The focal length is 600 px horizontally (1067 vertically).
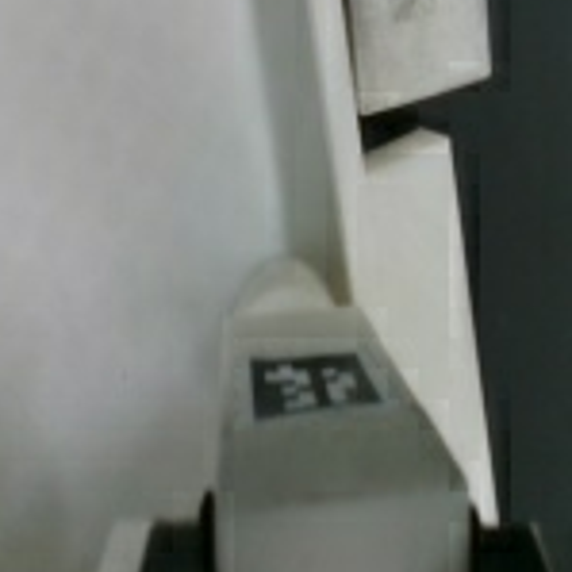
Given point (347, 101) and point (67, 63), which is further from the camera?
point (67, 63)

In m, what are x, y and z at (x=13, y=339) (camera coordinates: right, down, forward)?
(-0.076, 0.008, 0.172)

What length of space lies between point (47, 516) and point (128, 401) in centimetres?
3.0

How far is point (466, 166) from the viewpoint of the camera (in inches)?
6.73

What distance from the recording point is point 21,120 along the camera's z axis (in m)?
0.167

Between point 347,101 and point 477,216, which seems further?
point 477,216

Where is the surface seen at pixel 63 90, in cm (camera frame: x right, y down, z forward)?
(-6.1, -3.0, 16.6)

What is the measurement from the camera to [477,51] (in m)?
0.139

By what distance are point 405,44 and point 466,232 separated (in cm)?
4.8

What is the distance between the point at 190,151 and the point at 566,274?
0.110 metres

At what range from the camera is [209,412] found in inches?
6.93

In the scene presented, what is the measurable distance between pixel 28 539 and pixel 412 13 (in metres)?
0.134

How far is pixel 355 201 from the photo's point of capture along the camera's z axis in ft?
0.466

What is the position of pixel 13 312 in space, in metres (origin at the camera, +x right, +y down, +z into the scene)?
(-0.076, 0.004, 0.172)

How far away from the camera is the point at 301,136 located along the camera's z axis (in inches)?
6.61

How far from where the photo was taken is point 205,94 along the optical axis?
0.167 m

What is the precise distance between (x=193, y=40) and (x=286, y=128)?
2.9 centimetres

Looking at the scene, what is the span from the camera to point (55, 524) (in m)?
0.178

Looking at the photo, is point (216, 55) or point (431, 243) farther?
point (216, 55)

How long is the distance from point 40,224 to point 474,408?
119 millimetres

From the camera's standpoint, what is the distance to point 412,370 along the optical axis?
0.146 m
